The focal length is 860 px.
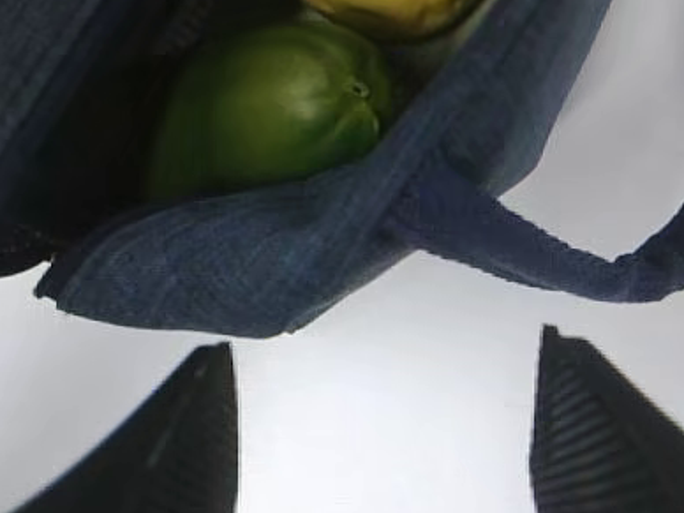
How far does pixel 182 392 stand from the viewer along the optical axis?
10.1 centimetres

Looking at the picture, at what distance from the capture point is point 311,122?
0.186 m

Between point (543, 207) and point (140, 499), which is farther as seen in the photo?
point (543, 207)

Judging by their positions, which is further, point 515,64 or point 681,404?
point 681,404

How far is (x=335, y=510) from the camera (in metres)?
0.328

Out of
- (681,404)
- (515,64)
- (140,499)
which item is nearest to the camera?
(140,499)

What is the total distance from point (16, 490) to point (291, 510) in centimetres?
10.5

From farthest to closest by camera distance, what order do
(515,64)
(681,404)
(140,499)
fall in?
(681,404) > (515,64) > (140,499)

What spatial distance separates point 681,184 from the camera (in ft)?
1.057

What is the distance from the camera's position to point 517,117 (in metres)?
0.163

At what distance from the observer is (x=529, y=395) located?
0.323 meters

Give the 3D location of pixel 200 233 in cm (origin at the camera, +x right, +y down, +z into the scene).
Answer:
(-2.8, -0.5, 17.5)

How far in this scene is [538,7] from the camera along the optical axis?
6.13 inches

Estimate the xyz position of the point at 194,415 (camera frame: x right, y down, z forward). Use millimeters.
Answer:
(-16, 17, 98)

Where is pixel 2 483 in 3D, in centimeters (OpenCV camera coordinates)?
(-12.8, 8.6, 34.4)

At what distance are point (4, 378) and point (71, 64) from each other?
204 mm

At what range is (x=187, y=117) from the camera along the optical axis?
20.4 cm

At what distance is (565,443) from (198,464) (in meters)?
0.043

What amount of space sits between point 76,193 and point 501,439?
0.185 metres

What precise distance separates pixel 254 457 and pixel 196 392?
240mm

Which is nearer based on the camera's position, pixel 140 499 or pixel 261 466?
pixel 140 499

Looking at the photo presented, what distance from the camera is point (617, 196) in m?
0.325

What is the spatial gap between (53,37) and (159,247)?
4.6 cm
